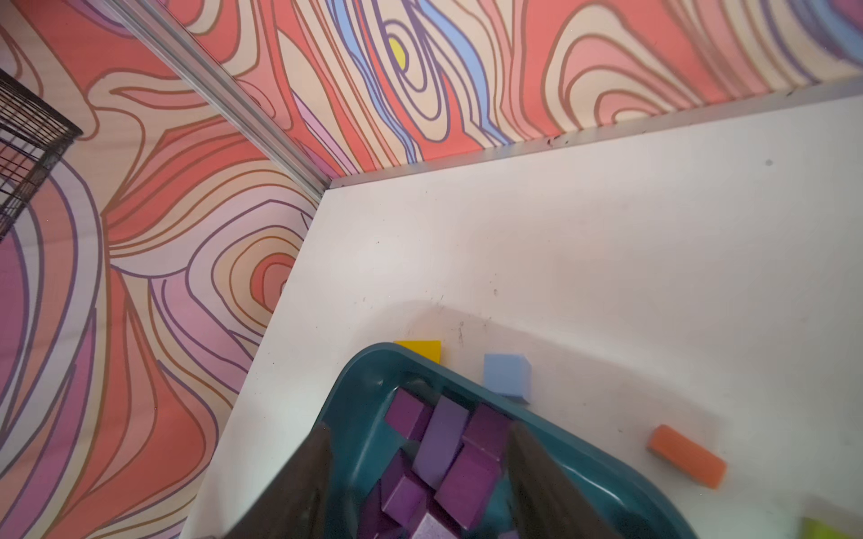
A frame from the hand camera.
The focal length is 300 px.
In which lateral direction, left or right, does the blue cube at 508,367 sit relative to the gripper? right
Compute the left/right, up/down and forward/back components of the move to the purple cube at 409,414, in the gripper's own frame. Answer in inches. left by 0.3 / down by 5.1 / forward by 4.6
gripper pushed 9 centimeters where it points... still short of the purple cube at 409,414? Yep
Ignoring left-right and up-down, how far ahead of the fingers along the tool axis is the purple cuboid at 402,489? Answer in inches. 3.0
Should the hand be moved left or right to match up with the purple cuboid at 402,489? left
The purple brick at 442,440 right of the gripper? Yep
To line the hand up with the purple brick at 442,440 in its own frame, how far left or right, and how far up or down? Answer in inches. right by 0.8 / down by 5.5
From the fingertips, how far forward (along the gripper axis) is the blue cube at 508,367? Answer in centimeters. 11.8
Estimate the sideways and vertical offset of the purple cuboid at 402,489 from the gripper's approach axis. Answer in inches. left by 0.5 / down by 6.3
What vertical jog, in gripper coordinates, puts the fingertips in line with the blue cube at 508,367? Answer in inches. down by 3.2
